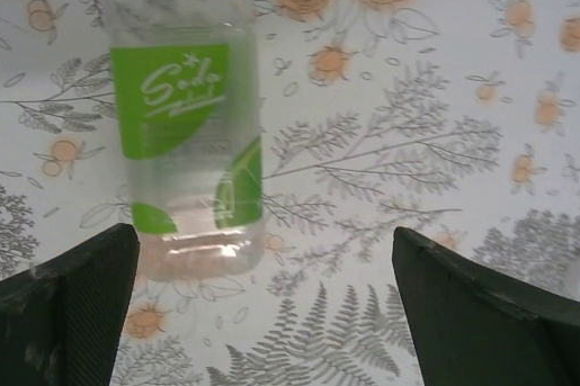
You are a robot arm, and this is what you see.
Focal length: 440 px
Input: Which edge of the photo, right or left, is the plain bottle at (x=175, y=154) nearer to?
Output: Left.
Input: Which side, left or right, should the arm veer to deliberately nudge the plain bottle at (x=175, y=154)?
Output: Left.
